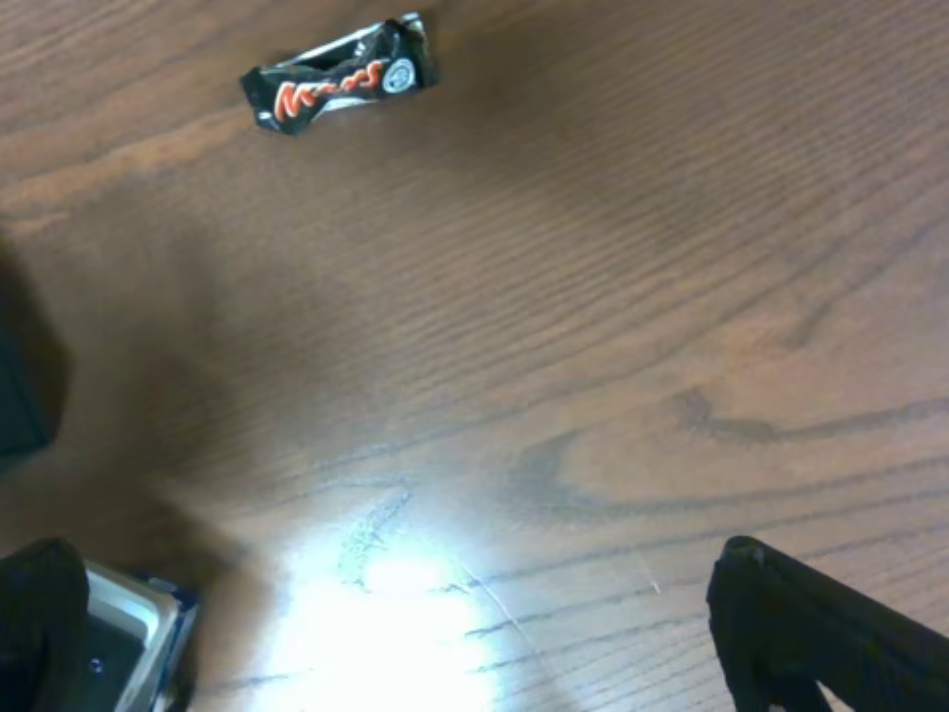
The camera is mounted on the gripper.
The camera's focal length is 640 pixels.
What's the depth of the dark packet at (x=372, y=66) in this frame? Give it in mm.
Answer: That's 268 mm.
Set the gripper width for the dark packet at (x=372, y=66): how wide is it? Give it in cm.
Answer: That'd be about 2.8 cm.
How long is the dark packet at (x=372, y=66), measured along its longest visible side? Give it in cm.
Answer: Estimated 8.0 cm.
